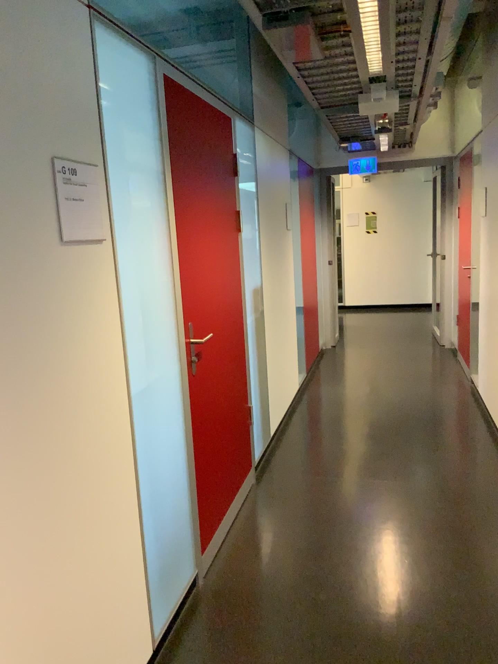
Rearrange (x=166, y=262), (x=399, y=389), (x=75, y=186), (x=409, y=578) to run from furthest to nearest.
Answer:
(x=399, y=389) → (x=409, y=578) → (x=166, y=262) → (x=75, y=186)

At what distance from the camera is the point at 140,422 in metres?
1.85

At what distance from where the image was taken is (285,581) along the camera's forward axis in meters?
2.39

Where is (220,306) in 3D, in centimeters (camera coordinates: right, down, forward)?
(-14, -9, 281)

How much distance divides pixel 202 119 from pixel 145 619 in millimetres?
2058

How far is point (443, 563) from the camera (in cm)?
247

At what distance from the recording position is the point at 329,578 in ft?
7.87

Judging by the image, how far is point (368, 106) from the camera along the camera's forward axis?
348 cm

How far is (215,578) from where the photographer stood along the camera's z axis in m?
2.42

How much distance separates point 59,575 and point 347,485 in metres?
2.16

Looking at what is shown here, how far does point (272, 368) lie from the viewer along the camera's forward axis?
4.00 metres

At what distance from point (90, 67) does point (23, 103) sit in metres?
0.38

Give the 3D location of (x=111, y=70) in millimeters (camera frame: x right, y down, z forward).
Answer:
(-423, -789, 1725)

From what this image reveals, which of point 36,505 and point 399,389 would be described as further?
point 399,389

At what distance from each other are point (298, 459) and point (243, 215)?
1620 millimetres

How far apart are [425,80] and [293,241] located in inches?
77.5

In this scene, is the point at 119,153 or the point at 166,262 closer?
the point at 119,153

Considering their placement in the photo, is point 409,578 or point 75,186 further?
point 409,578

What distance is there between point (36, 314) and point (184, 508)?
123 cm

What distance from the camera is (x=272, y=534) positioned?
276 centimetres

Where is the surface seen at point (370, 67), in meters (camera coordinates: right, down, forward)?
(0.58, -1.22, 2.65)

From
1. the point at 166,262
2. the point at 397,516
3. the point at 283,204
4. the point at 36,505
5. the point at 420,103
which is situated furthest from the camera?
the point at 283,204

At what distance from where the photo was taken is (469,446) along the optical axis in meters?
3.56
